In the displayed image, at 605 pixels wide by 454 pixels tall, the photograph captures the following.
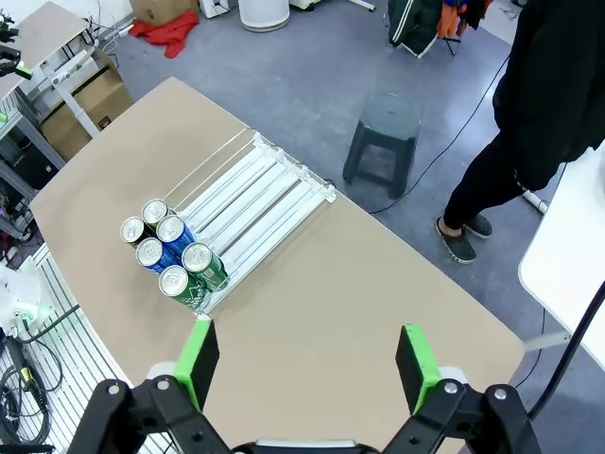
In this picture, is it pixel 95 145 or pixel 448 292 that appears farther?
pixel 95 145

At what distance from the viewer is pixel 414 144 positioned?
1419 millimetres

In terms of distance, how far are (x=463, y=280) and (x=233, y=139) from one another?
131.7cm

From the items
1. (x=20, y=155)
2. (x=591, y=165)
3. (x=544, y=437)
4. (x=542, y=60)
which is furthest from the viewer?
(x=20, y=155)

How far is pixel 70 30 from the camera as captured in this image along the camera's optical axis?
1.180 metres

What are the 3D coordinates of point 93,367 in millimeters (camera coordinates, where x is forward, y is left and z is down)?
(720, 544, 346)

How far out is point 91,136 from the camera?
176.9cm

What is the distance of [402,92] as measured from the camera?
79.93 inches

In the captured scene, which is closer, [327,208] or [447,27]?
[327,208]

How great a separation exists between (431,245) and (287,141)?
976 mm

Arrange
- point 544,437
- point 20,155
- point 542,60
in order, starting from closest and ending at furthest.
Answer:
1. point 542,60
2. point 544,437
3. point 20,155

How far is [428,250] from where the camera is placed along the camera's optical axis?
162.1cm

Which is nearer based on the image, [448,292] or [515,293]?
[448,292]

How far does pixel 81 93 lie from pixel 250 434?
2.133 metres

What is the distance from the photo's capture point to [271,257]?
674 mm

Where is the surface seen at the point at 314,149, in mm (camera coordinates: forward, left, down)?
(1869, -69, -473)

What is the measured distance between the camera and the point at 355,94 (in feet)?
6.648

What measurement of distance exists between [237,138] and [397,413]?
69.9 centimetres

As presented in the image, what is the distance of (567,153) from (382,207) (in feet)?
3.582

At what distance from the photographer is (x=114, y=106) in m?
1.762

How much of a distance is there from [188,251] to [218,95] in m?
1.827

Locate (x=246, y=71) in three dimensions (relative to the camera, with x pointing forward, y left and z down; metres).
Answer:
(2.142, 0.384, -1.123)

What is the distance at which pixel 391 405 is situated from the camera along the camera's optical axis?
0.548 metres
